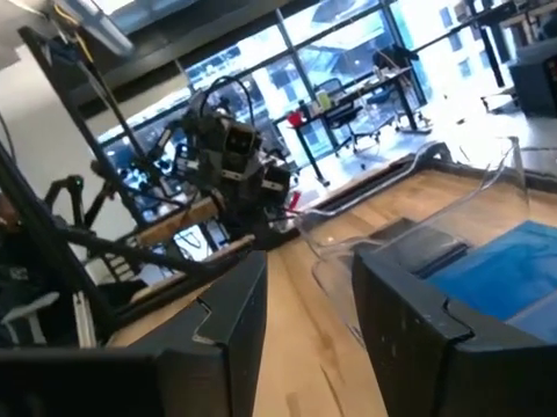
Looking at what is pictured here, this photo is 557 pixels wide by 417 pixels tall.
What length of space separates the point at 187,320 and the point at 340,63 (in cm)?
423.7

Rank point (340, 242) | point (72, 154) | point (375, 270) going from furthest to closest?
point (72, 154) > point (340, 242) > point (375, 270)

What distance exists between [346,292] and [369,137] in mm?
3619

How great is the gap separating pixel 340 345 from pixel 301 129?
3592 mm

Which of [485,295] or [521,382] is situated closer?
[521,382]

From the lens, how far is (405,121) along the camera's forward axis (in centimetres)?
389.6

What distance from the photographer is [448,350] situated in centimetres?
6.3

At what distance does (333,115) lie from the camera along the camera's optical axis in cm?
384.6

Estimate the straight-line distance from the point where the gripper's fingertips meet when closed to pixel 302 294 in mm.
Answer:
440

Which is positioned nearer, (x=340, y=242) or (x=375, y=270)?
(x=375, y=270)

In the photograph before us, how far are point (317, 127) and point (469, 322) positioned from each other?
391.0cm

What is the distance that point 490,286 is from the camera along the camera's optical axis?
1.120 feet

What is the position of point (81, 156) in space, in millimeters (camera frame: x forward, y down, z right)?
(3343, -453, -1723)

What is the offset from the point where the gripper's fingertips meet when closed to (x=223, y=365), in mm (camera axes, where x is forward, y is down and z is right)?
(-53, 5, -20)

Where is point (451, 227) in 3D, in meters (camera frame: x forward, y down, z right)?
(0.485, 0.025, 0.223)

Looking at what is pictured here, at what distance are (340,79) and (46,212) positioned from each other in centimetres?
371.3

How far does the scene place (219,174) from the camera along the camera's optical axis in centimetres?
58.6

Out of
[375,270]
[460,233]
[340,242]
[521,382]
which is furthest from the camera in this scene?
[340,242]

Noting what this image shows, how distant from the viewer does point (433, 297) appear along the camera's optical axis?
77mm

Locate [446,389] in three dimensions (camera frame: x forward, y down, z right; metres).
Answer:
(0.064, 0.031, 0.029)

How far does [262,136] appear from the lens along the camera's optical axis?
0.64 meters

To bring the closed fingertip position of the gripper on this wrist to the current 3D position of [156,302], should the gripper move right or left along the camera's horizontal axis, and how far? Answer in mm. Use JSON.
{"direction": "left", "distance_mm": 259}

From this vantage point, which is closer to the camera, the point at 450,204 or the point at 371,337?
the point at 371,337

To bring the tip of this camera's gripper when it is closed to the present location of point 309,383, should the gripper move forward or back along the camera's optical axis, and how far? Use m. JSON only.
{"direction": "forward", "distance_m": 0.264}

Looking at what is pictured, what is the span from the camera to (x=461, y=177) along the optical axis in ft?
2.10

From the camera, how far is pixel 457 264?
1.301 feet

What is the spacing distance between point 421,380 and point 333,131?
12.863 ft
